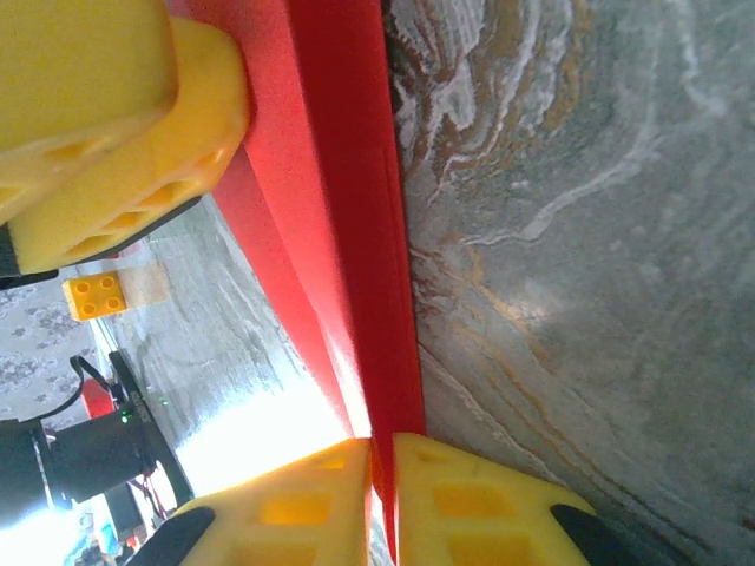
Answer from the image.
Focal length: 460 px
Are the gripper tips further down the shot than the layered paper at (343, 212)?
Yep.

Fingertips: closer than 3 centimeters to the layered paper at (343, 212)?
Nope.

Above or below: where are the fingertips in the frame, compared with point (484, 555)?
Above.

